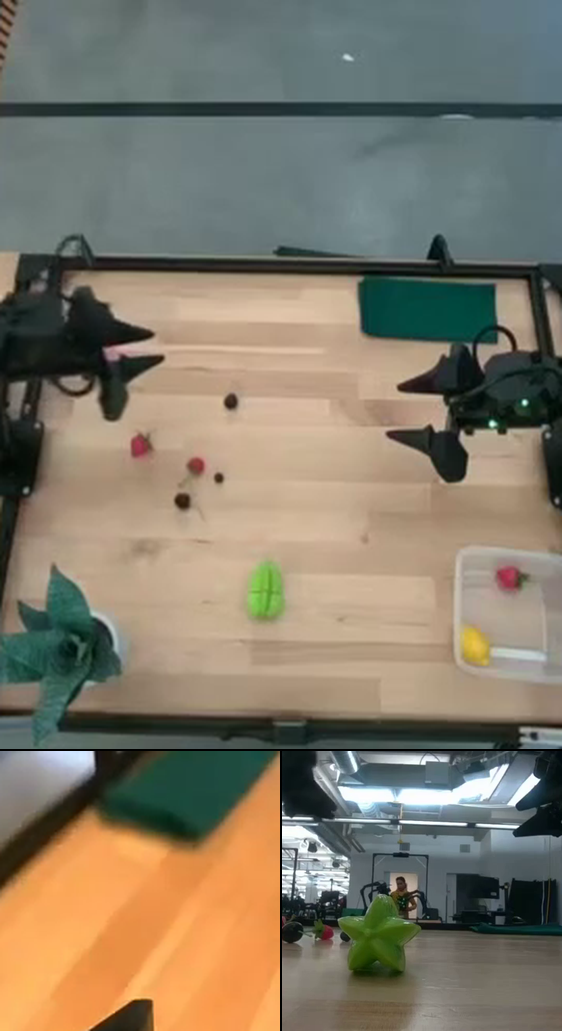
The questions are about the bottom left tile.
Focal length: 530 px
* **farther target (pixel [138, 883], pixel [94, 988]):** Pixel [138, 883]
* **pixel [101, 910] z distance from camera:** 44 centimeters
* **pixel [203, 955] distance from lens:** 41 centimeters
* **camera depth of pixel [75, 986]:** 39 centimeters
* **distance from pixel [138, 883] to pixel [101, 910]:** 5 centimeters
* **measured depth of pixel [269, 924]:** 43 centimeters
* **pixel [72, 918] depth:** 44 centimeters
